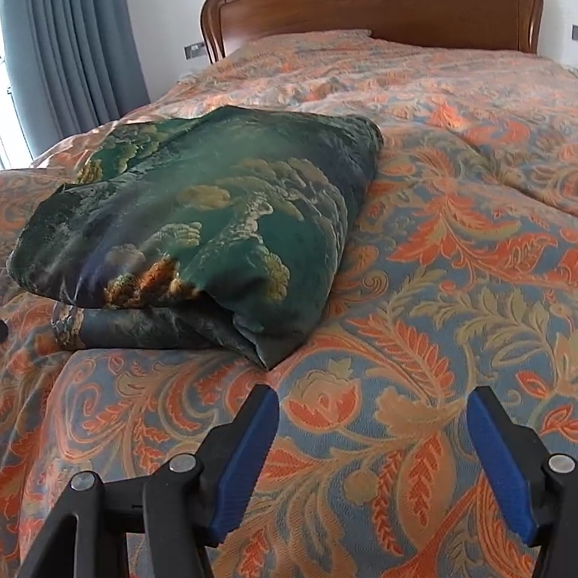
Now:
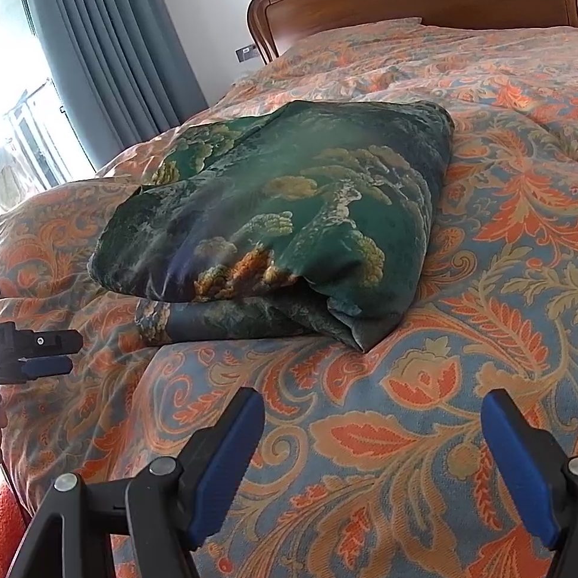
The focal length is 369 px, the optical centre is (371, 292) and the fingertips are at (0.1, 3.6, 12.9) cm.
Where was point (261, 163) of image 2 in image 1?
[180, 170]
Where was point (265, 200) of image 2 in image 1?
[178, 209]
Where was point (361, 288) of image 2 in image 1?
[264, 305]
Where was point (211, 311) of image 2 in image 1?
[122, 319]
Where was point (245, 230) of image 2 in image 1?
[155, 239]
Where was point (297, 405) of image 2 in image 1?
[199, 420]
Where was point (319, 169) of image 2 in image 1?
[234, 180]
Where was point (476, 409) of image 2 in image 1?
[375, 435]
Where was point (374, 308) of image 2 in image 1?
[277, 325]
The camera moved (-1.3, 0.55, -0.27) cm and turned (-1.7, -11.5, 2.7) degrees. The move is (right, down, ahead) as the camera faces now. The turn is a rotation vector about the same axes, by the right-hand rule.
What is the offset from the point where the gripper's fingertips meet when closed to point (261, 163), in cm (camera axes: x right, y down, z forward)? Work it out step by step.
In image 1: (180, 170)
Lens distortion: too large to triangulate
Depth by eye ~ 25.7 cm
Right of the camera ~ -8.2 cm
Down from the camera ~ -9.7 cm
Offset = (right, down, depth) - fingertips = (-8.2, -9.7, 25.7) - (0.1, 3.6, 12.9) = (-8.3, -13.3, 12.8) cm
Would the fingertips close on that exact spot? no
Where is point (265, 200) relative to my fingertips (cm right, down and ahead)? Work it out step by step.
In image 1: (178, 209)
Lens distortion: too large to triangulate
Depth by eye ~ 22.9 cm
Right of the camera ~ -6.9 cm
Down from the camera ~ -6.0 cm
Offset = (right, down, depth) - fingertips = (-6.9, -6.0, 22.9) - (0.1, 3.6, 12.9) = (-7.0, -9.6, 10.0) cm
Would the fingertips close on that exact spot? no
